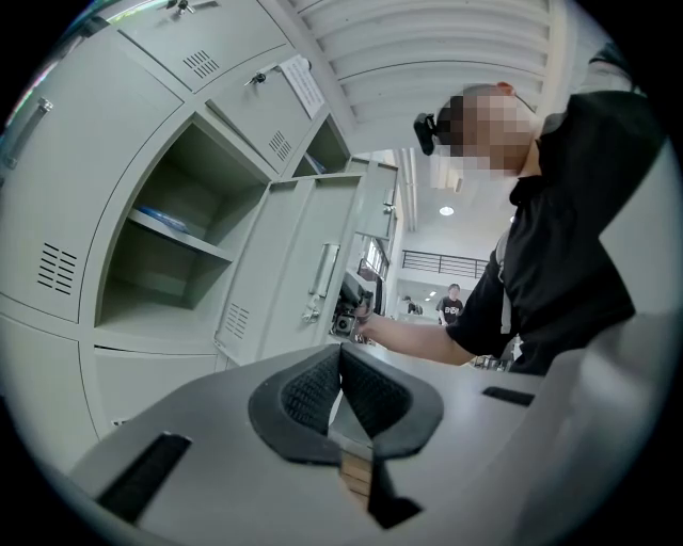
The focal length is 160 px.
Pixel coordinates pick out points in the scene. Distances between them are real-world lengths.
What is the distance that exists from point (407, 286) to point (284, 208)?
6131 millimetres

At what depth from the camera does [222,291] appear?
37.4cm

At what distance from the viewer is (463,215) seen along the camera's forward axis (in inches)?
186.53

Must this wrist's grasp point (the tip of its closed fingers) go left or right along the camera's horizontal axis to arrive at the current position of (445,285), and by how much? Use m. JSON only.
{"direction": "right", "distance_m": 3.896}

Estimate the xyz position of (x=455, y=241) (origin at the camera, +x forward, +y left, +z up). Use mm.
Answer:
(5253, -4291, 1077)

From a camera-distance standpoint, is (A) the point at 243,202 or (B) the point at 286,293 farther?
(A) the point at 243,202

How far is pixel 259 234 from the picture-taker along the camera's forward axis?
0.368m

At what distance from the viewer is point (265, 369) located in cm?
7.2

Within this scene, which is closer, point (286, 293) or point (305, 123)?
point (286, 293)

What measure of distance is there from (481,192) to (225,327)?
6122 millimetres

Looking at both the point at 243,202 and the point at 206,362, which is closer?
the point at 206,362

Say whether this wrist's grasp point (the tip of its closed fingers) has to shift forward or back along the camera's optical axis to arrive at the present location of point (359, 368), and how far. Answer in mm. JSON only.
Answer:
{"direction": "back", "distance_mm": 22}

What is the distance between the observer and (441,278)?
5.445 m

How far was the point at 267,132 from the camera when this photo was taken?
0.328 meters

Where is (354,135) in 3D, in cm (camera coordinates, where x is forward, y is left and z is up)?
(146.5, -15.5, 148.2)

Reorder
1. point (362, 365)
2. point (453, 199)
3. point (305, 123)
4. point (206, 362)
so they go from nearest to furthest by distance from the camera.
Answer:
point (362, 365), point (206, 362), point (305, 123), point (453, 199)

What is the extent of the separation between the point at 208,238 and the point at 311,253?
523 millimetres

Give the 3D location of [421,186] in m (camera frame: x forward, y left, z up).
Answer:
(4.428, -2.528, 2.658)

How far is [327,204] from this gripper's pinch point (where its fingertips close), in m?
0.294

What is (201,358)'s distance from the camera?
0.271m

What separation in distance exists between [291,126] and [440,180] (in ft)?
17.286

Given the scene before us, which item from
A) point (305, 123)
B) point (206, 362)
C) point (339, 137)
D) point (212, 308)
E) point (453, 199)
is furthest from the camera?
point (453, 199)

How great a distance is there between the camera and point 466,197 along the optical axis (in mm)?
4103

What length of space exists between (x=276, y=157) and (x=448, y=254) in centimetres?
656.9

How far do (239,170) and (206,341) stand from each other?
1.501ft

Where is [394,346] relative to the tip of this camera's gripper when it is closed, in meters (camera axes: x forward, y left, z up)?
(0.232, -0.116, -0.123)

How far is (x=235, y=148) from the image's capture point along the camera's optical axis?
281 millimetres
